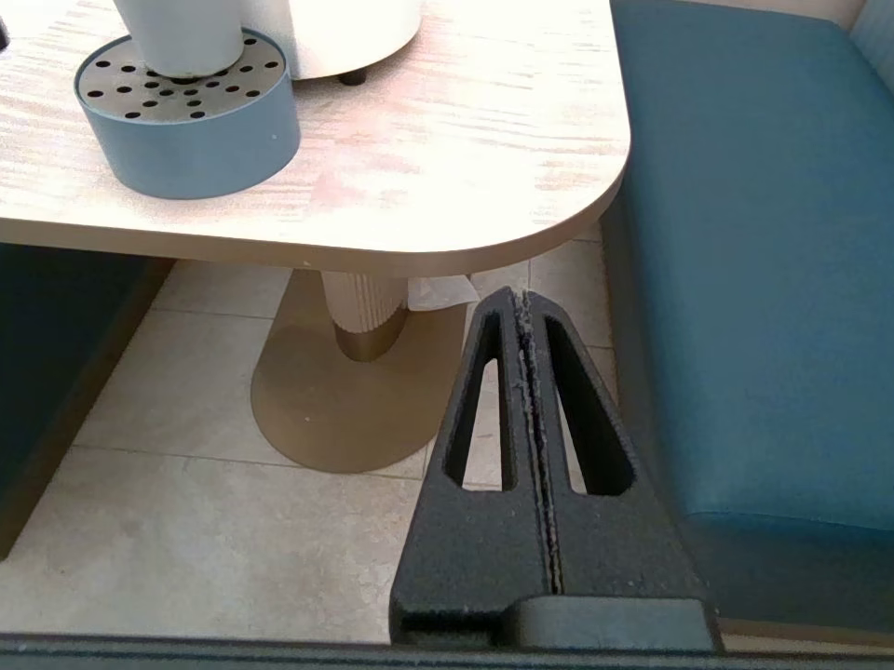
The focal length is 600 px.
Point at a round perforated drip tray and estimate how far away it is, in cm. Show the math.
Location: (127, 91)
Endpoints: (77, 85), (282, 74)
Apparent size = √((282 - 77)² + (85 - 74)²) = 205 px
Actual size ≈ 11.6 cm
Distance from the camera = focal length × actual size / apparent size = 600 × 11.6 / 205 = 34.0 cm
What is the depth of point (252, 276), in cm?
128.5
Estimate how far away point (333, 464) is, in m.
1.031
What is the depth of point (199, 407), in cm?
108.1
